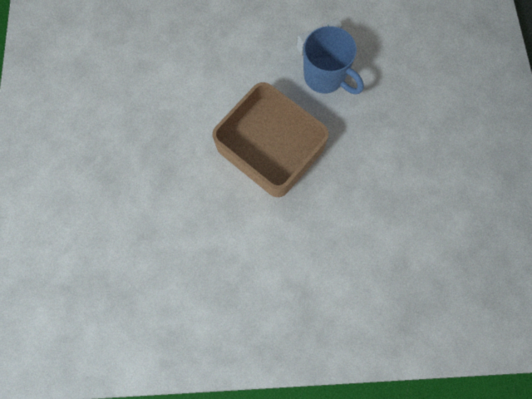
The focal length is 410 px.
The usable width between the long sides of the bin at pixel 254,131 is 0.12 m.
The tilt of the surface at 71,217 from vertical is 90°.
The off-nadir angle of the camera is 14°.
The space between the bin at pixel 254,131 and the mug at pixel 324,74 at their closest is 0.05 m.
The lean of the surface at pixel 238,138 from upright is 90°.
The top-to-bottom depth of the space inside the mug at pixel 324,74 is 0.07 m.
